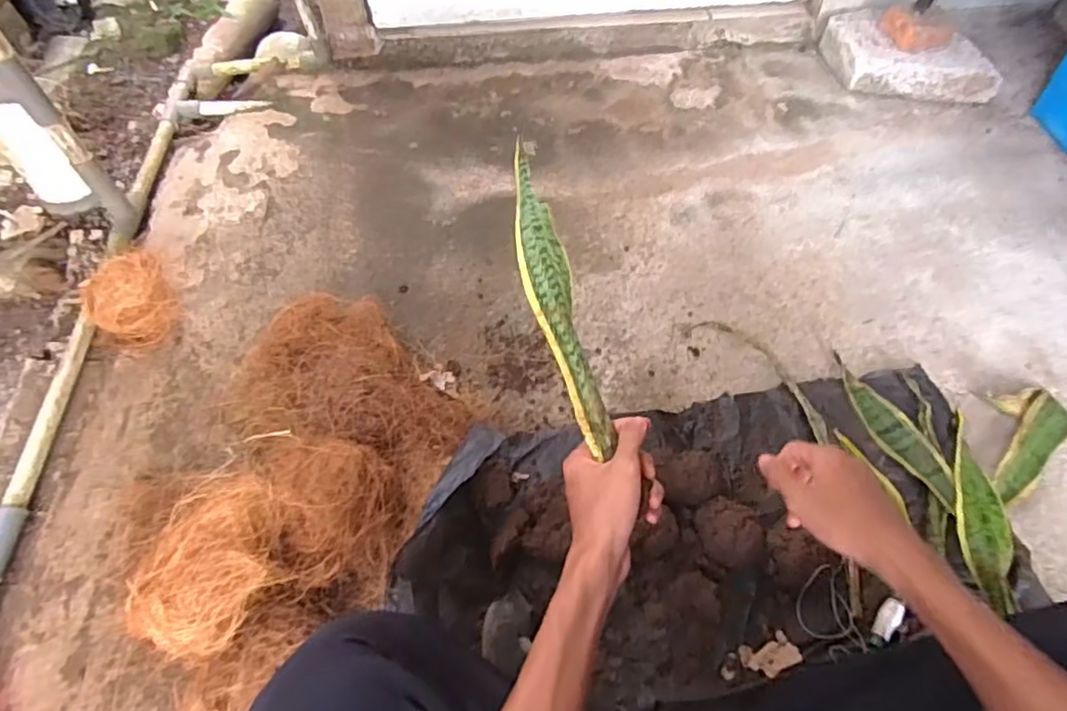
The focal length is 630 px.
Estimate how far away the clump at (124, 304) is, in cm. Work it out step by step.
Opposite edges: (80, 299), (180, 299)
Physical span ~ 12.4 cm
Apparent span = 180 - 80 = 100 px
Distance from the camera = focal length * physical span / apparent span = 630 * 12.4 / 100 = 78.1 cm
